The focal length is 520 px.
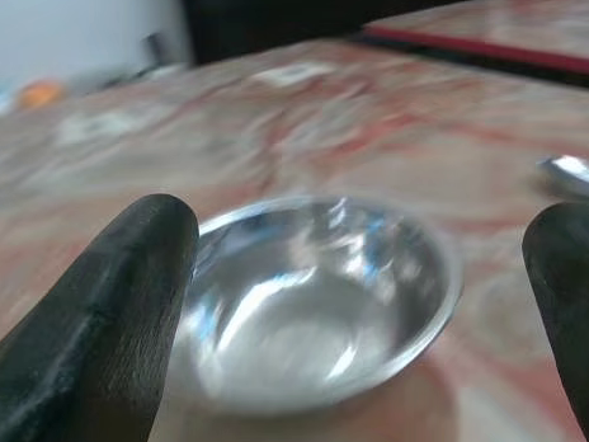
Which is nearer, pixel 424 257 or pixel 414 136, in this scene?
pixel 424 257

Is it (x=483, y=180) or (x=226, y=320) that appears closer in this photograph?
(x=226, y=320)

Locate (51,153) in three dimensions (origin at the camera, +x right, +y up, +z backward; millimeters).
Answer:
(-274, 77, -592)

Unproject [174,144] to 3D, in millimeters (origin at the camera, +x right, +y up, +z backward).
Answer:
(-129, 83, -557)

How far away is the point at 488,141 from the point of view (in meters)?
0.446

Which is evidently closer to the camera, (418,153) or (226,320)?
(226,320)

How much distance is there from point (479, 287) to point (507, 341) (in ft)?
0.133

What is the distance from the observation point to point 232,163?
48.6cm

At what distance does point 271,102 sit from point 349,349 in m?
0.449

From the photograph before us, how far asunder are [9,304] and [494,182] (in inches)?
13.48

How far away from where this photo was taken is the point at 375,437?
210 millimetres

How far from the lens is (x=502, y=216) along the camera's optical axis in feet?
1.097

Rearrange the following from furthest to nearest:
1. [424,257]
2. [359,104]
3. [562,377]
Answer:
[359,104], [424,257], [562,377]

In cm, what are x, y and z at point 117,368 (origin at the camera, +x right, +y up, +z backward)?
(-2.3, -1.9, -6.8)

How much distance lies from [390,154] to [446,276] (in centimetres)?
25.4

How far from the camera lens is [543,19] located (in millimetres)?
823

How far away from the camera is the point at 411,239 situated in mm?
249

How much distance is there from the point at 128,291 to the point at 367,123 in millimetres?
479

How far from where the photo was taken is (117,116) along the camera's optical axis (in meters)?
0.693

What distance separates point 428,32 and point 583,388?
859 mm

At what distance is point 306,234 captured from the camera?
0.285 meters

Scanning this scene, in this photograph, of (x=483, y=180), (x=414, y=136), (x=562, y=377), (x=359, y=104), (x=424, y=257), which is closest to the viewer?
(x=562, y=377)

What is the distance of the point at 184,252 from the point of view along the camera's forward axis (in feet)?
0.325
